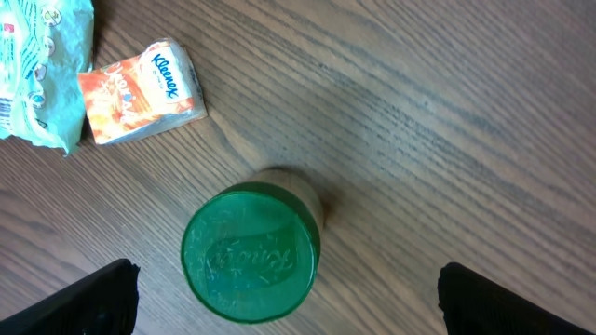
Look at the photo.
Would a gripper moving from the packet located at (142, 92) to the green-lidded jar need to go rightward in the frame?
Yes.
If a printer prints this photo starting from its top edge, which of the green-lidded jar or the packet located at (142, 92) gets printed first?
The packet.
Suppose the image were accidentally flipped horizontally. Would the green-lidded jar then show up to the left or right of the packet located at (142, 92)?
Left.
